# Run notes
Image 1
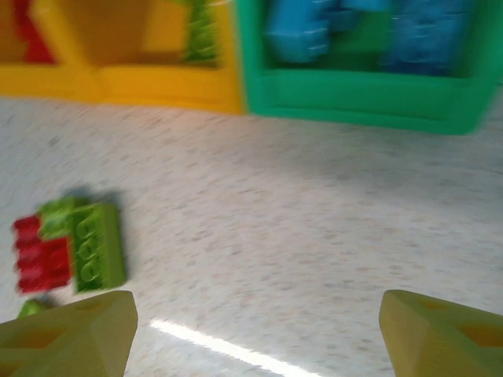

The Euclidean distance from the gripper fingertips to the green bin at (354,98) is 4.6 inches.
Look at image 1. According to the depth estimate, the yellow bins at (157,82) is 7.7 inches from the camera.
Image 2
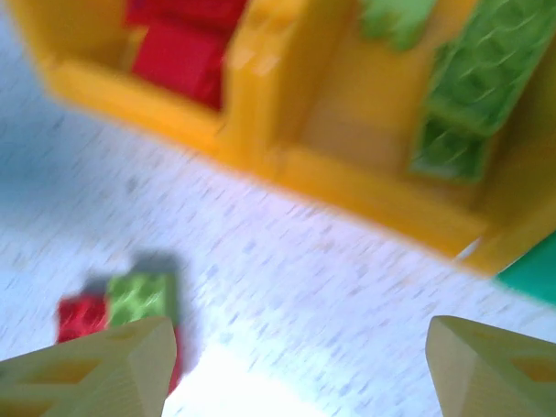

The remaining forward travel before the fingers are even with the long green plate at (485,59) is 3.5 inches.
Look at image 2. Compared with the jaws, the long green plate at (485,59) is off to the right.
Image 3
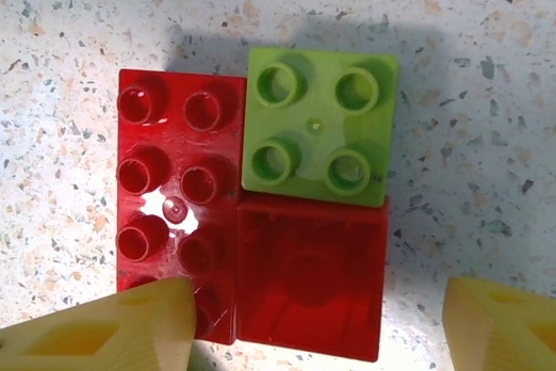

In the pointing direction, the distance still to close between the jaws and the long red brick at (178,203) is 0.5 inches.
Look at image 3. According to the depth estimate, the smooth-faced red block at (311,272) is 3.5 inches from the camera.
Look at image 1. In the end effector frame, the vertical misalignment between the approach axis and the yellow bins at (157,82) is 1.9 inches up.
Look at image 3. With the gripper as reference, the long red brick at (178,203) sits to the left.
